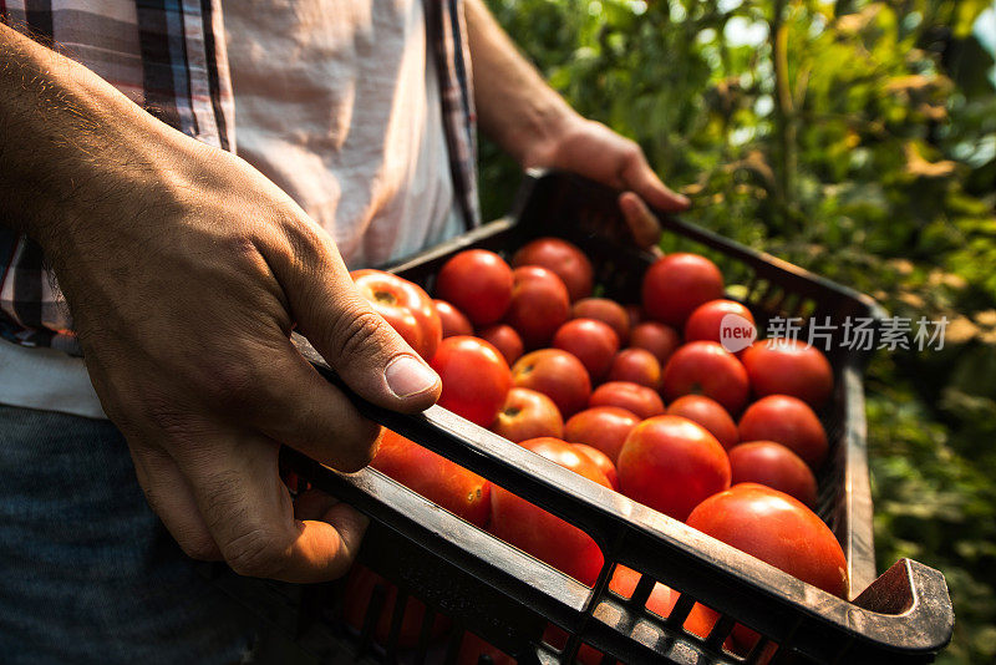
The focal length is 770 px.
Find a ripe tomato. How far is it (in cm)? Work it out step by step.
Position in the image: (772, 542)
Edge pixels: (704, 501), (847, 589)
Size in pixels = √((847 - 704)² + (589 - 501)²) = 168 px
Real size ≈ 6.8 cm
Depth = focal length · real size / size in pixels = 770 · 6.8 / 168 = 31.2 cm
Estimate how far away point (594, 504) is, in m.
0.245
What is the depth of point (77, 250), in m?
0.265
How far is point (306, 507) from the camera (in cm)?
30.3
